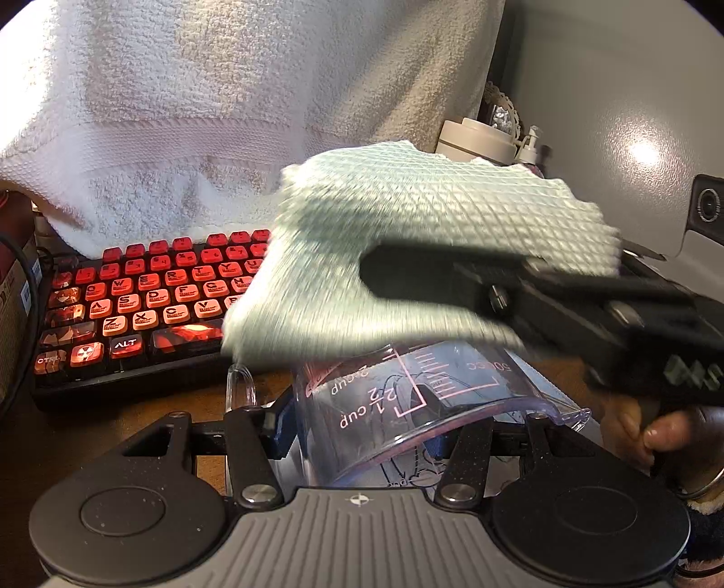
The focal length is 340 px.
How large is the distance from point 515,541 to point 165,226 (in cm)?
28.9

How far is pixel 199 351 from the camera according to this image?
0.156 meters

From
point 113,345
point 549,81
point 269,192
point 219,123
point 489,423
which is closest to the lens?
point 489,423

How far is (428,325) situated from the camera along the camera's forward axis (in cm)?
9.5

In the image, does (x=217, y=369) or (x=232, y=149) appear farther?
(x=232, y=149)

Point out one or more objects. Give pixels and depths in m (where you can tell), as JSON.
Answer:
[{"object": "clear measuring cup", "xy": [407, 403]}, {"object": "pale green cloth", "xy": [407, 207], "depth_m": 0.089}]

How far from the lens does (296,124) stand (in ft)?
0.856

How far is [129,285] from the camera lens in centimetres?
16.8

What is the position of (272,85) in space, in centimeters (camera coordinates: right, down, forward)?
(-7.1, -18.1, 21.5)

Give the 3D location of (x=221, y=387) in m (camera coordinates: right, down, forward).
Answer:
(-0.074, 0.040, 0.165)

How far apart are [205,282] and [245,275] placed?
28 mm

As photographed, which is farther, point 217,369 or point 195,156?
point 195,156

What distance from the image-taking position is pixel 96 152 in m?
0.166

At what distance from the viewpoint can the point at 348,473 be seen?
3.32 inches

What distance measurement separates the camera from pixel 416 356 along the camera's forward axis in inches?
3.76

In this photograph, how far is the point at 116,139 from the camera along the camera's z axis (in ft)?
0.564

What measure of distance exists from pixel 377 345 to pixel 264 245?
17.2 cm

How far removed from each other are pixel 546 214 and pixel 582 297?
0.031 meters
